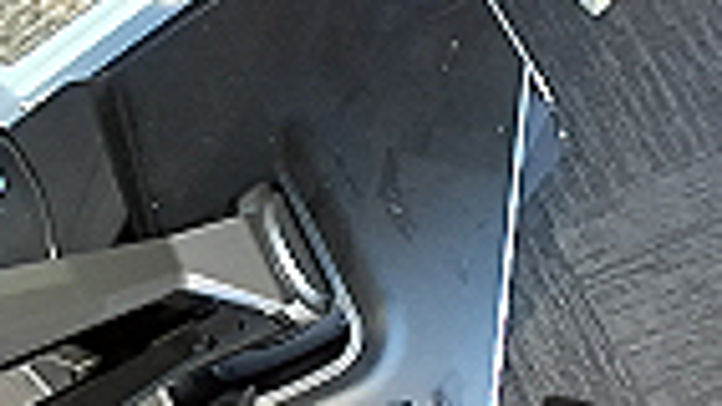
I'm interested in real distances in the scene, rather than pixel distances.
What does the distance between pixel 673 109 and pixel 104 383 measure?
74.4 centimetres

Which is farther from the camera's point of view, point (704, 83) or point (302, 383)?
point (704, 83)

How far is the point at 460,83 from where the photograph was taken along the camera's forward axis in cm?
40.3

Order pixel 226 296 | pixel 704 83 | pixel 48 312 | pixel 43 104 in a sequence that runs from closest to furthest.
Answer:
pixel 48 312
pixel 226 296
pixel 43 104
pixel 704 83

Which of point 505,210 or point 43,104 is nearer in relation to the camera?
point 505,210

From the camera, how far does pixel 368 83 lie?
422 millimetres

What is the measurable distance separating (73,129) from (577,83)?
2.228ft

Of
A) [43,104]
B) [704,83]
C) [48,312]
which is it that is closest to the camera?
[48,312]

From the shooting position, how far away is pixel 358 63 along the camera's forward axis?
0.426m

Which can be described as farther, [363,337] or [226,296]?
[363,337]

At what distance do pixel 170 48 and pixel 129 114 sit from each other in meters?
0.096

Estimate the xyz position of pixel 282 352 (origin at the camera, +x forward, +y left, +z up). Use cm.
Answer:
(45.9, 8.3, -15.7)

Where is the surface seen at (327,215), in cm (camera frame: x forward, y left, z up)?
(41.8, 3.2, -1.2)

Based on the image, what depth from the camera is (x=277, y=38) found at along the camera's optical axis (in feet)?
1.472

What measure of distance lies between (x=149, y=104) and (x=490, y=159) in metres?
0.402

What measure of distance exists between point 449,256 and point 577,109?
0.405 metres

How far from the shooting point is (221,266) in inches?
11.26

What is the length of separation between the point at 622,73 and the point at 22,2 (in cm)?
88.9

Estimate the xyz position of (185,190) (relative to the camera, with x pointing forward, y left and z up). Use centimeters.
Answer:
(48.9, 19.8, 1.4)

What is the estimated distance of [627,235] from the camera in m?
0.663

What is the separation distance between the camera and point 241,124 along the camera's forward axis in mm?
484

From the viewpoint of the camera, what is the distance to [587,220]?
0.672 meters

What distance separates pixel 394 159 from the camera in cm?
41.1
